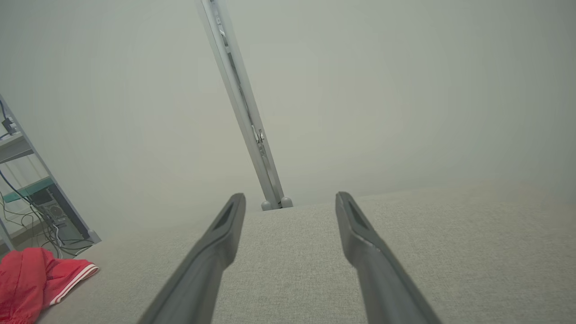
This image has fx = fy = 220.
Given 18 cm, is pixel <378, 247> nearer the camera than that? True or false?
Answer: true
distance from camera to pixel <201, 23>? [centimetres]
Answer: 62.2
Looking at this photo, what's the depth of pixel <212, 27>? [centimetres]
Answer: 62.0
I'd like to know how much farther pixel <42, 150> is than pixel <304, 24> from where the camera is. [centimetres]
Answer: 33.6
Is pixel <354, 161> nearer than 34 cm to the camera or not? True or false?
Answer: false
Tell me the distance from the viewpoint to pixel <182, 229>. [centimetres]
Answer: 53.3
